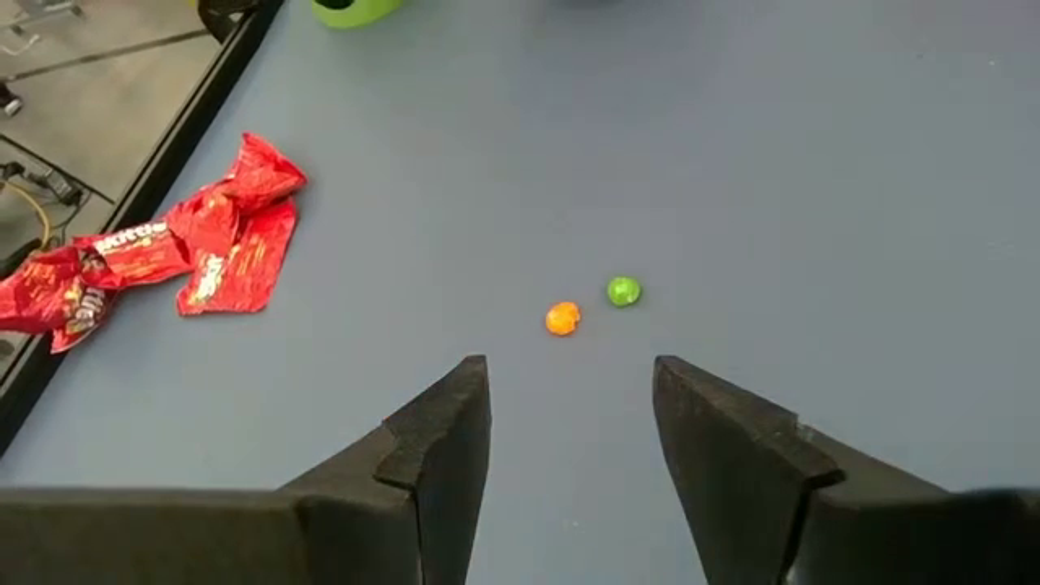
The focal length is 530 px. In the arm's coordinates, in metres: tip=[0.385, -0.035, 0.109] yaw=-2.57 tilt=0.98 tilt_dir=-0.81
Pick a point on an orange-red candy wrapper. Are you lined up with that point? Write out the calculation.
Orange-red candy wrapper: at (41, 291)
Going straight down, the gripper lands at: (633, 513)
Gap right in the picture ~ -0.348 m
Gap up in the picture ~ 0.143 m
Picture right, in the arm's axes = (cos(yaw), sin(yaw)) = (cos(-2.57), sin(-2.57)) = (-0.841, -0.541)
Picture up, in the arm's axes = (-sin(yaw), cos(yaw)) = (0.541, -0.841)
Move = gap right * picture right + gap up * picture up = -0.348 * (-0.841, -0.541) + 0.143 * (0.541, -0.841) = (0.370, 0.068) m
Goal = tip + move = (0.385, -0.035) + (0.370, 0.068) = (0.755, 0.033) m
Distance to move = sqrt(0.370**2 + 0.068**2) = 0.376 m
Lined up (within 0.02 m)? 0.376 >= 0.02, so no
